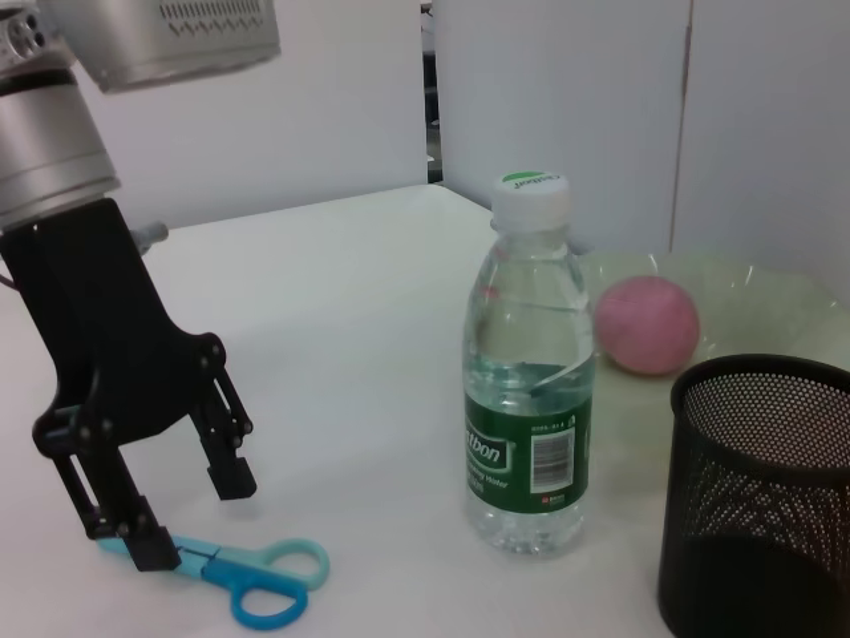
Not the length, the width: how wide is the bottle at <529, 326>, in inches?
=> 2in
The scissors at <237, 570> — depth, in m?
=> 0.38m
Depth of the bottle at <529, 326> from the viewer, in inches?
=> 13in
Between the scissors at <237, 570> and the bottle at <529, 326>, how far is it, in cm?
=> 18cm
